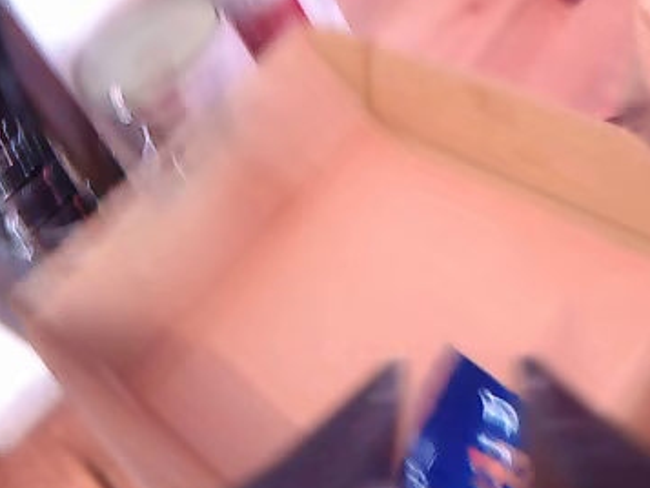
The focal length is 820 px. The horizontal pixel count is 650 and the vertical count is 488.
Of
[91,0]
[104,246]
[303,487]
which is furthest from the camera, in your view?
[91,0]

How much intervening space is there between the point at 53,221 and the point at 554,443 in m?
0.41

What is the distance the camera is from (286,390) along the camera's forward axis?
1.310 feet

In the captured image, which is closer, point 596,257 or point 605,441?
point 605,441

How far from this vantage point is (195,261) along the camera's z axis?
44.0 cm

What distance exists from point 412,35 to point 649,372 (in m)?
0.38

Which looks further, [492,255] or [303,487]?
[492,255]

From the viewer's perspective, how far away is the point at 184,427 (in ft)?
1.37

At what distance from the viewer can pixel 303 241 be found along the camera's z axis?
17.53 inches

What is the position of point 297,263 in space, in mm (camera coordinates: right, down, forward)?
(-14, 10, 440)

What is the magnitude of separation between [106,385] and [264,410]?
0.273 feet

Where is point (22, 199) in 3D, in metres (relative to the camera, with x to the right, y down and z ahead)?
(-0.161, -0.025, 0.470)

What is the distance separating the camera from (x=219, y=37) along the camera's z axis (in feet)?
1.71

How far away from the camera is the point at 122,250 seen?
43.5 centimetres

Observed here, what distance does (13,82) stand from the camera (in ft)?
1.49

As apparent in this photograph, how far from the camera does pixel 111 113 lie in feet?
1.71

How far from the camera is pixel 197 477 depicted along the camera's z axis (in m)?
0.39

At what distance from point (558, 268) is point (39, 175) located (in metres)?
0.28

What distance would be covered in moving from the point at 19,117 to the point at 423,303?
236 mm

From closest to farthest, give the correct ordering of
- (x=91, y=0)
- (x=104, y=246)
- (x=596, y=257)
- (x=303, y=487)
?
(x=303, y=487) < (x=596, y=257) < (x=104, y=246) < (x=91, y=0)

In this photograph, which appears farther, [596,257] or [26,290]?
[26,290]

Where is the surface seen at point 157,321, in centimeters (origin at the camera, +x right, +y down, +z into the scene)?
(-8.5, 3.9, 44.1)

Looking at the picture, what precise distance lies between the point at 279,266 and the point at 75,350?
10.7 centimetres
